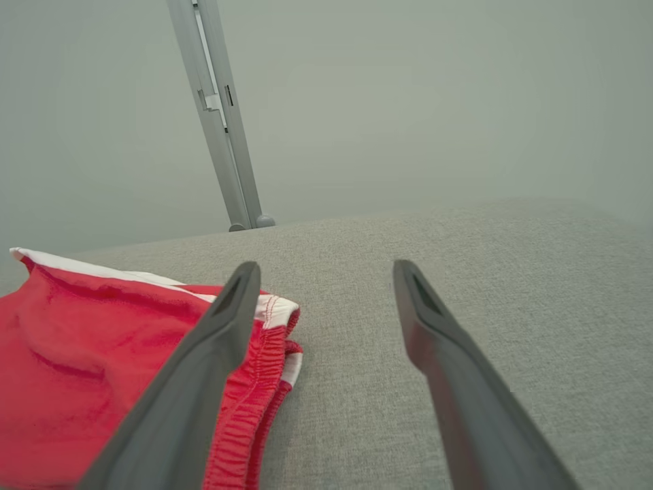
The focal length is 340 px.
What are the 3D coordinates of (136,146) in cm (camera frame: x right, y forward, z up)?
(-35.5, 61.1, 18.4)

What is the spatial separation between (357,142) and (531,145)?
339 mm

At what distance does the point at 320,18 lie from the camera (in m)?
0.54

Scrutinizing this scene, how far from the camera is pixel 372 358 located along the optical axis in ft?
0.69

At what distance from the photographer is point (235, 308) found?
8.7 cm

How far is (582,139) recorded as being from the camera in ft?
2.16

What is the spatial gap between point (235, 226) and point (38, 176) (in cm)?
39.1

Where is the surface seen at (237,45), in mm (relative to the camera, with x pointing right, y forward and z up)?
(-149, 555, 336)

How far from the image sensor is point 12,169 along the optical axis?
24.13 inches

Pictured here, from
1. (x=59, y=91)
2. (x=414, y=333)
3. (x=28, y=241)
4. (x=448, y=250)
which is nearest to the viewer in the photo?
(x=414, y=333)

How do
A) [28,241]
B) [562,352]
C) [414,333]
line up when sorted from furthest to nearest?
1. [28,241]
2. [562,352]
3. [414,333]

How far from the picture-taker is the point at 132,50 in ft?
1.76

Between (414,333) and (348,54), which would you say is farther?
(348,54)

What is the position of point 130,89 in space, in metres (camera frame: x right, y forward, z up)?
(-0.340, 0.564, 0.270)

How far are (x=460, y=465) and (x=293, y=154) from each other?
63.4cm

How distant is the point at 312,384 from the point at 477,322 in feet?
0.39

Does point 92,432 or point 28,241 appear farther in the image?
point 28,241

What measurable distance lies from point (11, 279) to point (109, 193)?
0.34 m

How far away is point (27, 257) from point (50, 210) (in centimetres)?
46.5

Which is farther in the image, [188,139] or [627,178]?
[627,178]

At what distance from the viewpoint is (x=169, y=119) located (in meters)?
0.59

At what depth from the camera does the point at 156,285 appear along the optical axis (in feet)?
0.80

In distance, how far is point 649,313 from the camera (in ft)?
0.74
